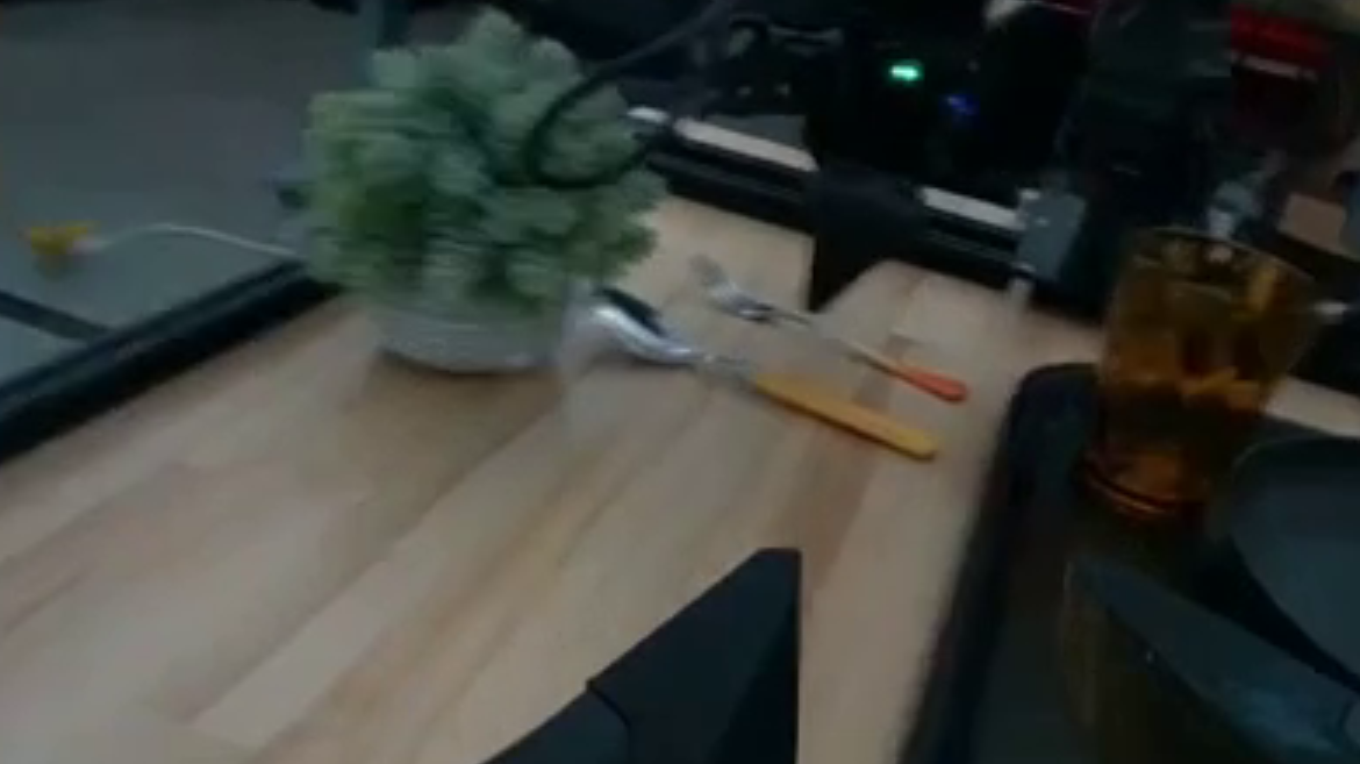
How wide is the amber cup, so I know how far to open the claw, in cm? 7.1 centimetres
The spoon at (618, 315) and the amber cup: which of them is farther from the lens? the spoon
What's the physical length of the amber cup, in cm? 12.8 centimetres
